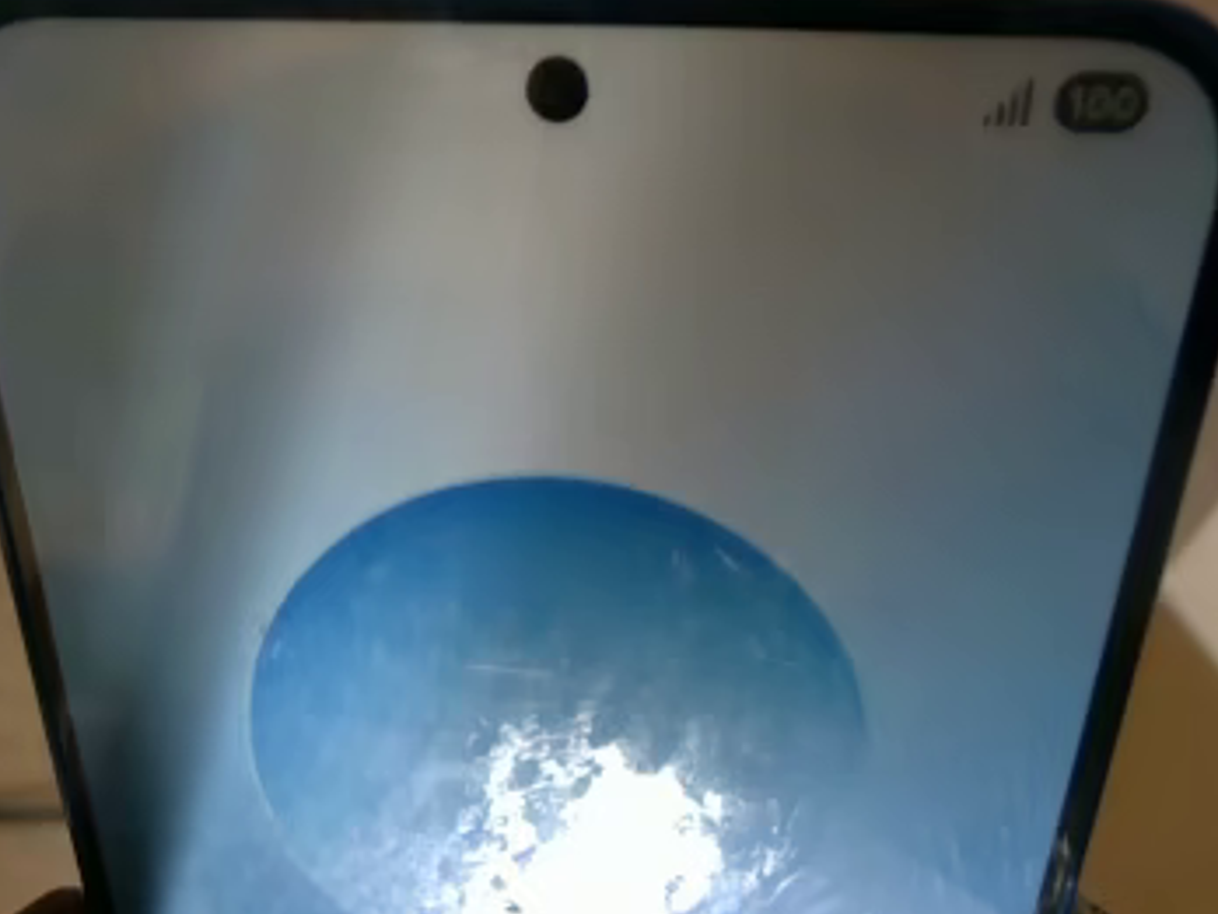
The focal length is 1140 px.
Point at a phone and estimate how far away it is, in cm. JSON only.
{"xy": [593, 337], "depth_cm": 7.1}
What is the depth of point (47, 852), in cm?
37.3
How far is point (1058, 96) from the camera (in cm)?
6.4
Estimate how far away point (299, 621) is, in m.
0.08
